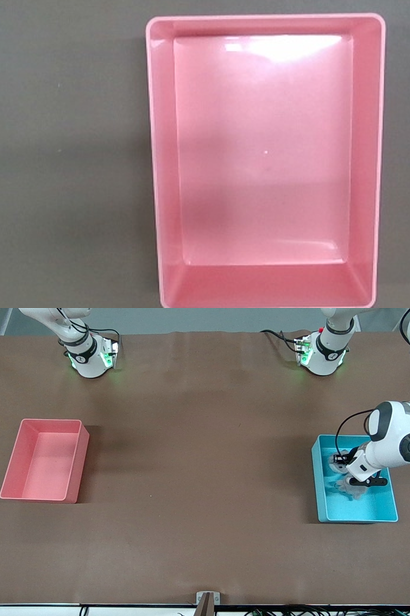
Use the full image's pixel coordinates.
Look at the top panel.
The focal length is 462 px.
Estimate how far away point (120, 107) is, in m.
0.572
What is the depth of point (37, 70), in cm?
56.5
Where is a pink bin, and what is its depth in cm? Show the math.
Pixel: (157, 162)
Endpoints: (152, 164), (380, 161)
Span in the image = √((380 - 152)² + (164 - 161)²) = 228 px
Real span ≈ 24.3 cm
Distance from the camera = focal length × real span / span in the image = 462 × 24.3 / 228 = 49.2 cm
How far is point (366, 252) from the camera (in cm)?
52.7
